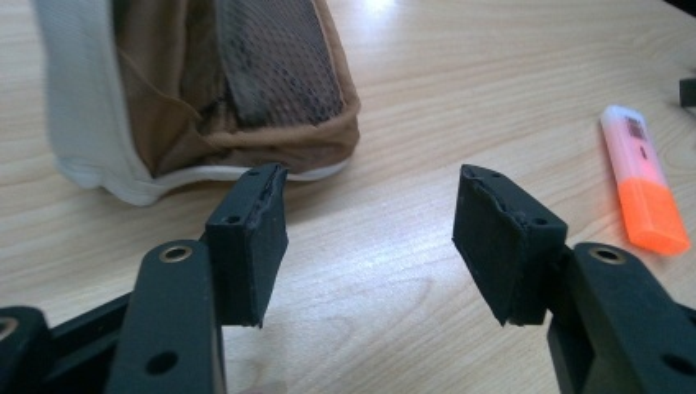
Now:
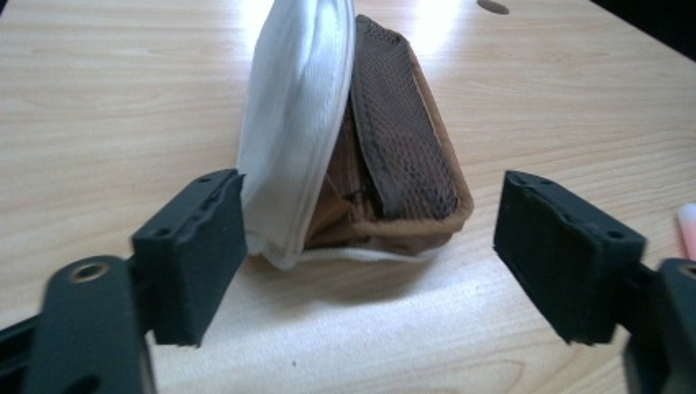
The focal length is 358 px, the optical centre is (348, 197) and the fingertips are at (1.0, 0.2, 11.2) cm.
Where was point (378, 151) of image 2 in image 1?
[236, 50]
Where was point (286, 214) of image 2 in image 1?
[97, 120]
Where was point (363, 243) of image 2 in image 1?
[222, 159]
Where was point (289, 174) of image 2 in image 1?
[68, 54]
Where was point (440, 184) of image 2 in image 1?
[318, 85]
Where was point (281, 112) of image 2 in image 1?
out of view
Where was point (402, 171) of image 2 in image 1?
[268, 71]
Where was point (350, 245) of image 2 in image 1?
[206, 163]
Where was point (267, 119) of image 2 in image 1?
out of view
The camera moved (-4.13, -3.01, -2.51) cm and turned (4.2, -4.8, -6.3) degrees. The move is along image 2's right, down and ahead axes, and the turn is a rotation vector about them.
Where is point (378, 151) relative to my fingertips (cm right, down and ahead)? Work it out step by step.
In image 1: (236, 50)
Lens distortion: small
Corrected for the turn = (236, 50) rotated by (-4.2, 4.8, 6.3) degrees = (285, 73)
Parallax in x = 285 - 378 = -93 px
Pixels from centre = 285 - 348 = -63 px
Depth = (focal length * move right - pixels from centre * move ahead) / parallax = (358 * (-4.13) - (-63) * (-2.51)) / (-93) = (-1478.54 - 158.13) / (-93) = -1636.67 / (-93) = 17.6 cm
Right of the camera = (x - centre x) * depth / focal length = (378 - 348) * 17.6 / 358 = 1.5 cm
Down from the camera = (y - centre y) * depth / focal length = (151 - 197) * 17.6 / 358 = -2.3 cm
Offset = (right, down, depth) - fingertips = (1.5, -2.3, 17.6) - (1.0, 0.2, 11.2) = (0.5, -2.5, 6.4) cm
Would the fingertips close on that exact spot? no
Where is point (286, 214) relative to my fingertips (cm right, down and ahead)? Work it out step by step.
In image 1: (97, 120)
Lens distortion: small
Corrected for the turn = (97, 120) rotated by (-4.2, 4.8, 6.3) degrees = (150, 127)
Parallax in x = 150 - 286 = -136 px
Pixels from centre = 150 - 348 = -198 px
Depth = (focal length * move right - pixels from centre * move ahead) / parallax = (358 * (-4.13) - (-198) * (-2.51)) / (-136) = (-1478.54 - 496.98) / (-136) = -1975.52 / (-136) = 14.5 cm
Right of the camera = (x - centre x) * depth / focal length = (286 - 348) * 14.5 / 358 = -2.5 cm
Down from the camera = (y - centre y) * depth / focal length = (214 - 197) * 14.5 / 358 = 0.7 cm
Offset = (right, down, depth) - fingertips = (-2.5, 0.7, 14.5) - (1.0, 0.2, 11.2) = (-3.5, 0.5, 3.3) cm
Would the fingertips close on that exact spot? no
